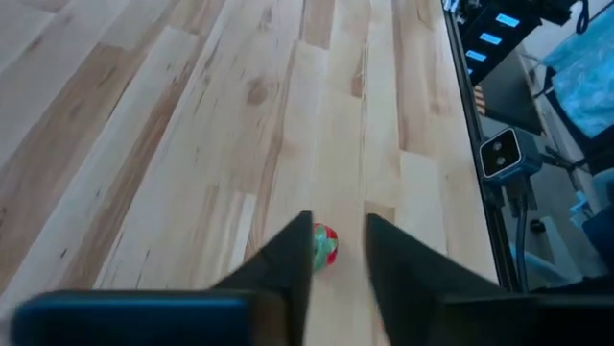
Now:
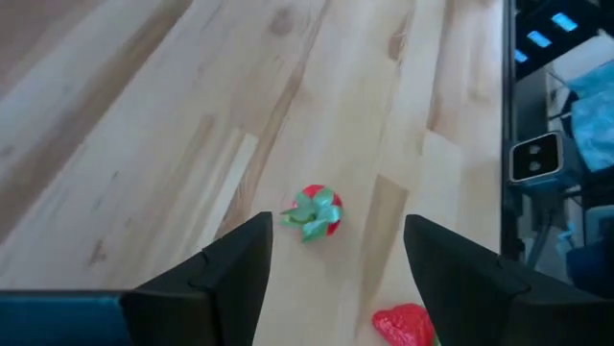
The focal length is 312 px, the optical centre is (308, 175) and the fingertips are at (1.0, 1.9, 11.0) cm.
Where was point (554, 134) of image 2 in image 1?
[510, 129]
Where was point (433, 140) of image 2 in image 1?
[408, 159]
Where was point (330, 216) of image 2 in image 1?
[327, 248]
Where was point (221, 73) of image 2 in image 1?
[215, 148]
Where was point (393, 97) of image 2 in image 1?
[364, 129]
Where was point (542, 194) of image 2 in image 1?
[512, 184]
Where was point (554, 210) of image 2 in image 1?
[525, 196]
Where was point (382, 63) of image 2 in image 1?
[348, 103]
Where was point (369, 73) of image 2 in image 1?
[339, 114]
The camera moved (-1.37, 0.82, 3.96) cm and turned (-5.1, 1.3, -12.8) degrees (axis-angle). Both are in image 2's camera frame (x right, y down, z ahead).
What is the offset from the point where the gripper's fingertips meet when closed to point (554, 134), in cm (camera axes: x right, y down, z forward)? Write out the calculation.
Match in image 1: (510, 129)
Lens distortion: small
With the camera's turn undone = (510, 129) rotated by (5.1, -1.3, 12.8) degrees = (510, 147)
Disparity in x = 510 - 554 = -44 px
Pixels from centre = 510 - 308 = 202 px
Depth = (focal length · move right - pixels from centre · move ahead) / disparity = (312 · (-1.37) - 202 · 3.96) / (-44) = (-427.44 - 799.92) / (-44) = -1227.36 / (-44) = 27.9 cm
Right of the camera ≈ 22.3 cm
Down from the camera ≈ -3.8 cm
From the fingertips = (right, down, depth) - fingertips = (22.3, -3.8, 27.9) - (1.0, 1.9, 11.0) = (21.3, -5.7, 16.9) cm
Would the fingertips close on that exact spot? no
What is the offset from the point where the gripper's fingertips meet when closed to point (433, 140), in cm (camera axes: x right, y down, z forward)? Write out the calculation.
Match in image 1: (408, 159)
Lens distortion: small
With the camera's turn undone = (408, 159) rotated by (5.1, -1.3, 12.8) degrees = (405, 153)
Disparity in x = 405 - 433 = -28 px
Pixels from centre = 405 - 308 = 97 px
Depth = (focal length · move right - pixels from centre · move ahead) / disparity = (312 · (-1.37) - 97 · 3.96) / (-28) = (-427.44 - 384.12) / (-28) = -811.56 / (-28) = 29.0 cm
Right of the camera = (x - centre x) · depth / focal length = (433 - 308) · 29.0 / 312 = 11.6 cm
Down from the camera = (y - centre y) · depth / focal length = (140 - 175) · 29.0 / 312 = -3.3 cm
From the fingertips = (right, down, depth) - fingertips = (11.6, -3.3, 29.0) - (1.0, 1.9, 11.0) = (10.6, -5.2, 18.0) cm
Would the fingertips close on that exact spot? no
